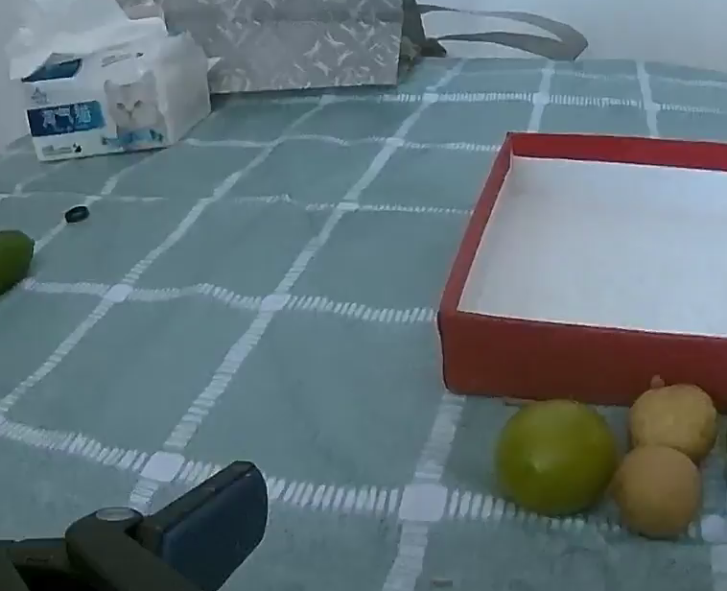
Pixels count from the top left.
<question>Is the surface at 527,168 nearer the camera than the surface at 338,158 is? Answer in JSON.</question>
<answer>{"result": true}</answer>
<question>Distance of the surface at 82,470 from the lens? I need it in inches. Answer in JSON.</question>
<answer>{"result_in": 9.2}</answer>
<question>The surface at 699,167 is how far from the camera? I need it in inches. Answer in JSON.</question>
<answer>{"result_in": 14.2}</answer>
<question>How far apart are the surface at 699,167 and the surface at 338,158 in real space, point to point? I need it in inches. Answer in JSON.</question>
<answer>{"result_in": 9.0}</answer>
